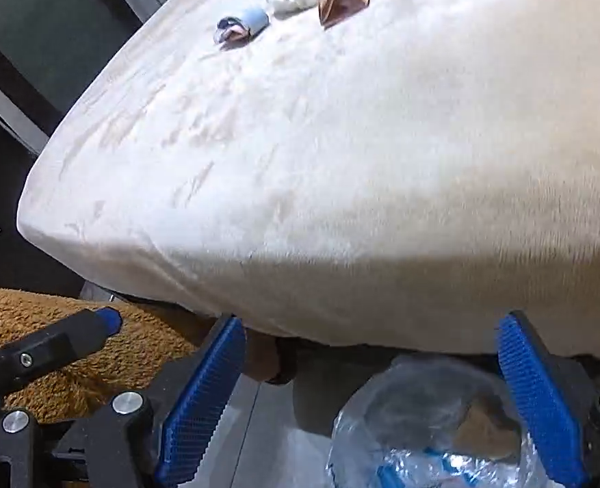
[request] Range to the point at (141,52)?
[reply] ~23.9 inches
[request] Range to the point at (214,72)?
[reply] ~13.8 inches
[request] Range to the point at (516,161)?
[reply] ~6.5 inches
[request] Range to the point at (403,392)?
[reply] ~19.7 inches
